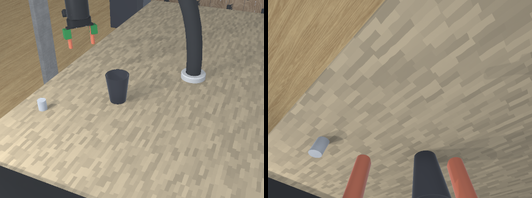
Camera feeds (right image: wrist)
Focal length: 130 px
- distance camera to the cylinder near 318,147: 272 millimeters
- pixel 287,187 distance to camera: 483 millimeters
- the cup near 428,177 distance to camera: 253 millimeters
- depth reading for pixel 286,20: 882 millimeters
